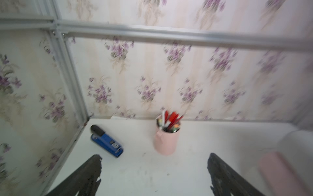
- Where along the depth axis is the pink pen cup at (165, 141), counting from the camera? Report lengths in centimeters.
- about 38.1 cm
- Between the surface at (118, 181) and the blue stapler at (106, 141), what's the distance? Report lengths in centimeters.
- about 12.6 cm
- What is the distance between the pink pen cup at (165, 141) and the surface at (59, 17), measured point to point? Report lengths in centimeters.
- about 51.2 cm
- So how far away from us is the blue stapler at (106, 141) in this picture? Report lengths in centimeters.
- about 40.1 cm
